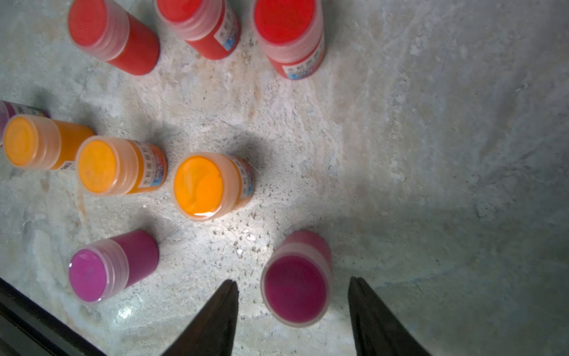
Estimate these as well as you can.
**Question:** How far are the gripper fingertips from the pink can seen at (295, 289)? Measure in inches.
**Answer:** Distance is 0.4 in.

